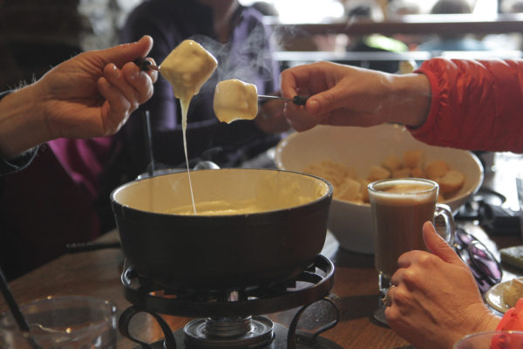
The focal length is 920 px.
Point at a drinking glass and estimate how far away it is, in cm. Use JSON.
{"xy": [403, 223], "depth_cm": 92.3}
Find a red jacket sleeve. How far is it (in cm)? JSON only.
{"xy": [474, 105], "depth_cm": 112.5}
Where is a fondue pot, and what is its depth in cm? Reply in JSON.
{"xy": [226, 238], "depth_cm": 74.4}
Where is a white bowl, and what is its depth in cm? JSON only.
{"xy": [363, 160], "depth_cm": 125.6}
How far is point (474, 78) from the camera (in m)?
1.120
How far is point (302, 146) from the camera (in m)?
1.233
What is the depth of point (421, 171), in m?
1.207
